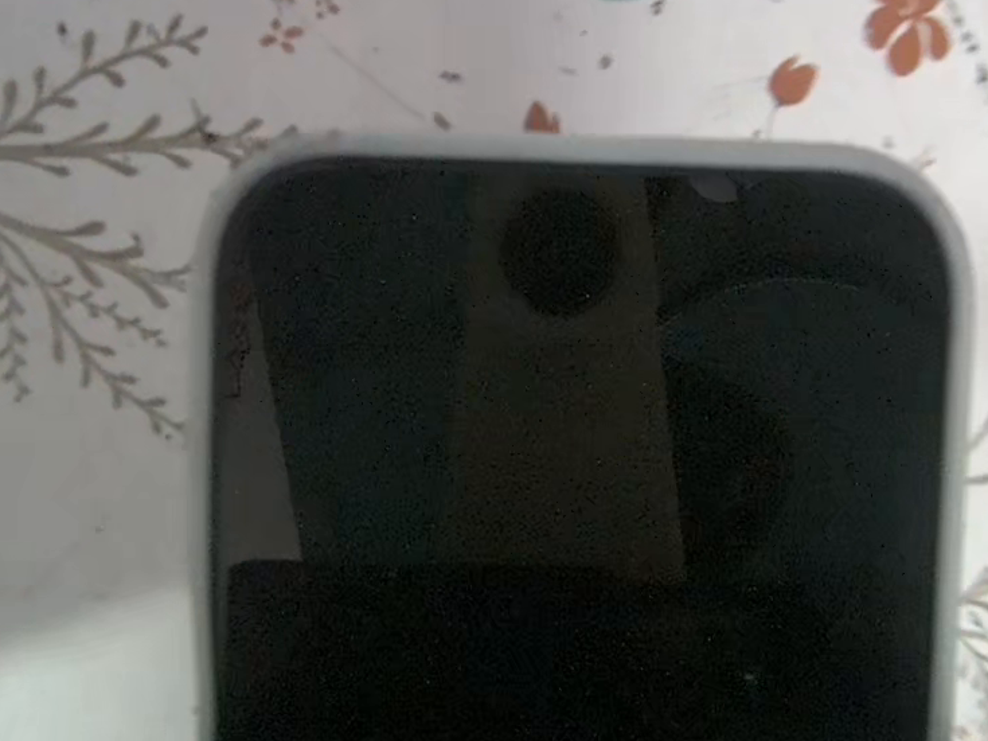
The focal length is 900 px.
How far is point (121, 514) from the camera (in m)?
0.118
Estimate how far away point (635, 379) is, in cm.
7.8
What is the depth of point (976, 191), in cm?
14.5
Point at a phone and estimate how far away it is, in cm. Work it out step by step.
Position in the image: (428, 609)
Edge pixels: (201, 628), (950, 633)
Size in pixels = √((950 - 201)² + (633 - 628)²) = 749 px
Physical size ≈ 6.6 cm
Depth = focal length × physical size / size in pixels = 900 × 6.6 / 749 = 7.9 cm
